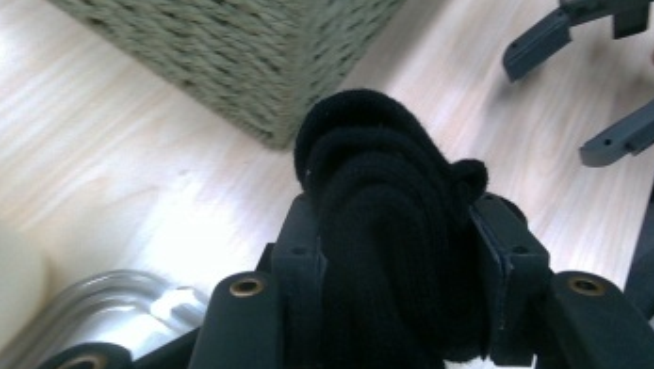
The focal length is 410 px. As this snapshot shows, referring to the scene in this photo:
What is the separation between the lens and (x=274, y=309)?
0.217 feet

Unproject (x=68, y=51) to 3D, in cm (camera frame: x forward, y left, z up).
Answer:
(21.2, 12.7, 6.6)

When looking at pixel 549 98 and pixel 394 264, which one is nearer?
pixel 394 264

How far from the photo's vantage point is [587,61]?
278 millimetres

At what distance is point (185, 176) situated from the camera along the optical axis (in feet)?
0.655

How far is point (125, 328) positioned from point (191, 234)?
46mm

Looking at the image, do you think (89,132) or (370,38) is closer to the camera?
(89,132)

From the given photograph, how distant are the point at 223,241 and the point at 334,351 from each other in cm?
13.1

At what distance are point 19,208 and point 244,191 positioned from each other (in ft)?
0.305

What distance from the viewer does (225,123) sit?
0.699 ft

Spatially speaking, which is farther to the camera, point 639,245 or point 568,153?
point 639,245

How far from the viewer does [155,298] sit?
0.581 feet

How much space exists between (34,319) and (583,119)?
31.3 centimetres

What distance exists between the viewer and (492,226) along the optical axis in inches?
3.23

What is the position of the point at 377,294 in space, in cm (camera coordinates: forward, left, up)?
(7.2, -0.9, -2.0)

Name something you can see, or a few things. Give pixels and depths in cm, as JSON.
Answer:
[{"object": "rolled black sock", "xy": [383, 251], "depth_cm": 7.5}]

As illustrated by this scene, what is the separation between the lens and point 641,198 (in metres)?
0.244

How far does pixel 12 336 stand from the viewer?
0.528 feet
